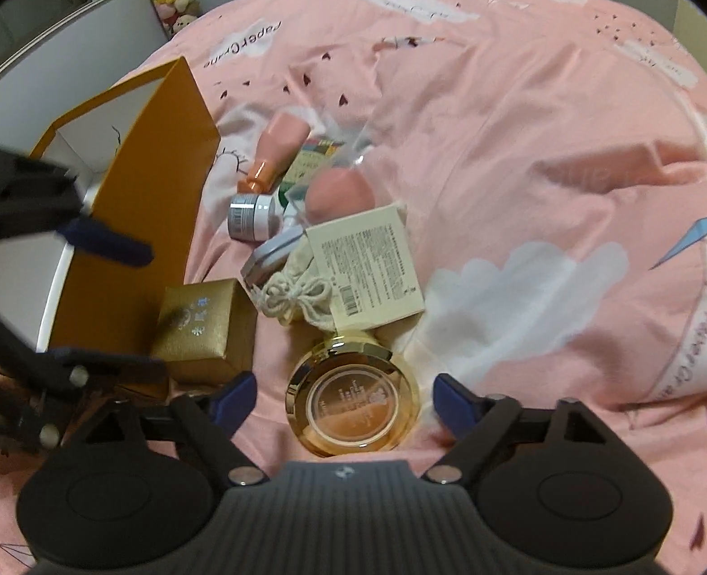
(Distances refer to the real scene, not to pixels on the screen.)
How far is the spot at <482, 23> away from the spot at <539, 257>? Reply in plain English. The 3D distance between the spot at <482, 23> and the spot at <539, 257> comes to 56.6 centimeters.
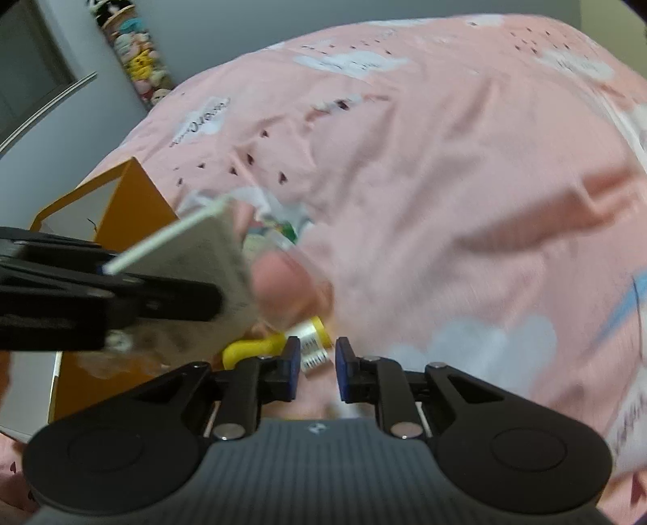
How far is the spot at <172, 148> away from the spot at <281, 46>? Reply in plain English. The 3D distance between the spot at <172, 148> and the spot at <281, 46> comes to 69.4 centimeters.
